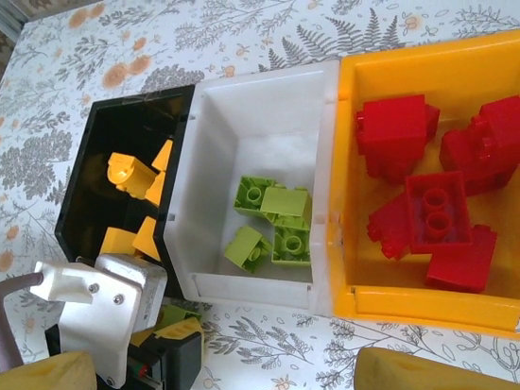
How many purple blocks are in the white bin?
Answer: The blocks in the white bin are green, not purple.
from the fingertips, is the black bin at pixel (x=118, y=127) under 20 centimetres away
(yes/no)
Answer: No.
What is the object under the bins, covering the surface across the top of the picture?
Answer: A patterned tablecloth
Looking at this photo, what's the depth of the orange bin at pixel (x=425, y=307) (cm)? A rough figure will do. Write numbers in words.
Answer: Twenty-three centimetres.
Say the move that gets the fingers lined up with the white bin at pixel (x=265, y=123). (in cm) A rough figure will do. Write numbers in words.
Answer: Right four centimetres / up one centimetre.
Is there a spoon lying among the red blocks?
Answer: No, there is no spoon among the red blocks.
Project the fingertip-to-white bin at pixel (x=265, y=123) vector onto the approach axis: how long is it (cm)? A rough figure will do. Write numbers in words.
Answer: Twenty-eight centimetres.
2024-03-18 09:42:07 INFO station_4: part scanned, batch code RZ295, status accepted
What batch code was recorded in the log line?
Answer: RZ295
